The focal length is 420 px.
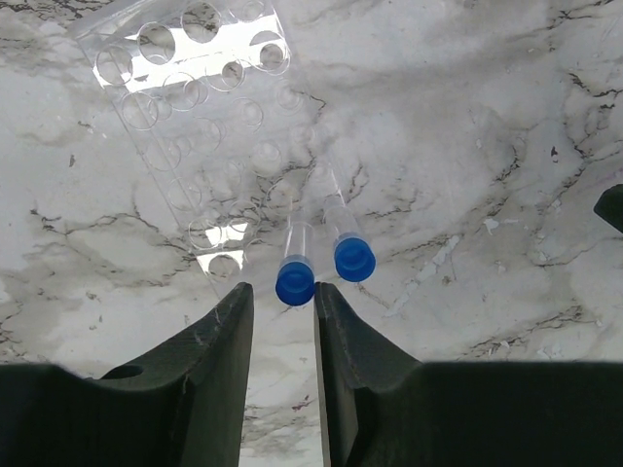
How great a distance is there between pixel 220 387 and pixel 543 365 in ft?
0.210

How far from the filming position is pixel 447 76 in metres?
0.199

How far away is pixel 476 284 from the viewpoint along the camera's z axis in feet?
0.772

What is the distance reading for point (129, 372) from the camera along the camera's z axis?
72 mm

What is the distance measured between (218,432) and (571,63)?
21.9 cm

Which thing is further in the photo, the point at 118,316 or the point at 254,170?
the point at 118,316

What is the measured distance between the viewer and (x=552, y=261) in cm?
23.2

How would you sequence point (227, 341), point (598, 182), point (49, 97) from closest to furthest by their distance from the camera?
point (227, 341), point (49, 97), point (598, 182)

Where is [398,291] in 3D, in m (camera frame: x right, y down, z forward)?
(0.048, 0.032, 0.235)

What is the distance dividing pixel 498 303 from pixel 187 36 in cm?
21.4

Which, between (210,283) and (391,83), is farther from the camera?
(210,283)

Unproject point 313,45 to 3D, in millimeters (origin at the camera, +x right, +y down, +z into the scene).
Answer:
(1, -86, 193)

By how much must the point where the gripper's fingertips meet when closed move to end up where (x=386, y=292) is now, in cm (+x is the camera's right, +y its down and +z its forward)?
(5.1, 1.2, 8.6)

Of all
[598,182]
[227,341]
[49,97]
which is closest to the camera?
[227,341]

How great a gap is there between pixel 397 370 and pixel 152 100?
17.7cm

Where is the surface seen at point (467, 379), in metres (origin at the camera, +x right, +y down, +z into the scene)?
(0.013, 0.012, 0.034)

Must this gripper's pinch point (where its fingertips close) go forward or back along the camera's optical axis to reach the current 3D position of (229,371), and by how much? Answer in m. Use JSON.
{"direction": "back", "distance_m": 0.055}

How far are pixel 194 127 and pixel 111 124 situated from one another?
0.131ft

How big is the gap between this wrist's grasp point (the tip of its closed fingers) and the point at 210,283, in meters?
0.094

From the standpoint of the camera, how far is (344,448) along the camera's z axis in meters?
0.068

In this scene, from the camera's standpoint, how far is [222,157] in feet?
0.682

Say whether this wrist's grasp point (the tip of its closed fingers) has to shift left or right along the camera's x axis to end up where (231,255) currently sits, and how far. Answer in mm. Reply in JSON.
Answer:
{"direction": "left", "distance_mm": 34}

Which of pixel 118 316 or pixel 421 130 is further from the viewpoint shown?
pixel 118 316

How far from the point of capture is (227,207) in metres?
0.216

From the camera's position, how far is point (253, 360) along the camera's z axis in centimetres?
24.8

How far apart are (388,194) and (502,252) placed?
0.072 m

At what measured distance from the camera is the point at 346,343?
0.089 meters
